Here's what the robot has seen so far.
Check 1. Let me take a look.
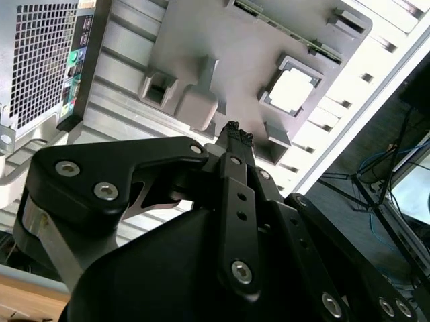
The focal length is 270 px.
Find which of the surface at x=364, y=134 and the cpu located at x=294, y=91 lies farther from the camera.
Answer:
surface at x=364, y=134
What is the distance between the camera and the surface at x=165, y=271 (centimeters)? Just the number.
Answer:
6.2
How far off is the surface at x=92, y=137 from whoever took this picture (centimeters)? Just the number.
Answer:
39.5
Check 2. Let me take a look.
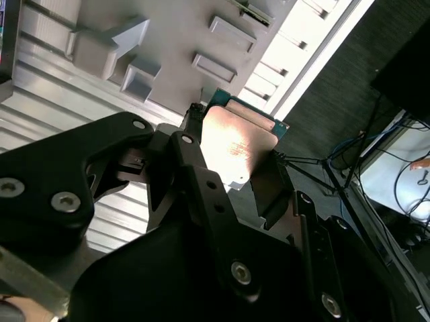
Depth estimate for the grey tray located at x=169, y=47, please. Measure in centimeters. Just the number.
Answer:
33.1
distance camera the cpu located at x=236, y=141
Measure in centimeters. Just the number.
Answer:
14.4
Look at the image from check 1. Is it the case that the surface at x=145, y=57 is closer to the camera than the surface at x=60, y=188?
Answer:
no
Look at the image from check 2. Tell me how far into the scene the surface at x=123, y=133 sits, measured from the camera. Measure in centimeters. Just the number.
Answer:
9.6
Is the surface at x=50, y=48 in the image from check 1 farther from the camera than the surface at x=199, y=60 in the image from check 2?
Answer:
no
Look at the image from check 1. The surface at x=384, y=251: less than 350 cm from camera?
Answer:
yes
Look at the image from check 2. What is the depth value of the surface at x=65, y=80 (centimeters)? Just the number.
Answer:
36.3
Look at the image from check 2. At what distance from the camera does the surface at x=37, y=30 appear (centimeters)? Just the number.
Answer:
32.8
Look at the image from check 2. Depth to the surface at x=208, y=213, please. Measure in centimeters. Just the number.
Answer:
7.4
